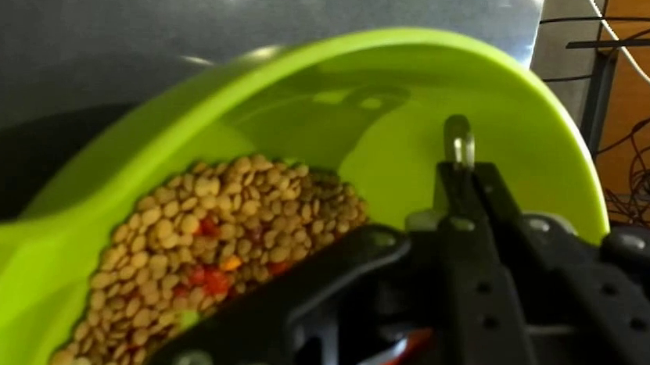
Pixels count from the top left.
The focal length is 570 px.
Camera distance of the spot at column 622, row 159? Measure in inches. Leave out the unit. -> 63.7
Camera distance of the green bowl at column 242, row 89? Measure in inches. Leave out the unit. -> 4.2
Camera distance of the spot at column 44, row 41? Measure in inches. Leave out the unit. -> 6.2
Camera distance of the spot at column 493, row 171? Measure in inches. Leave out the unit. -> 6.2
Camera distance of the spot at column 490, row 8? Measure in inches. Leave out the unit. -> 10.4
Camera distance of the spot at column 340, row 135? Measure in inches. Leave out the unit. -> 7.6
the depth at the spot at column 235, row 16? Measure in inches. Leave out the unit. -> 7.4
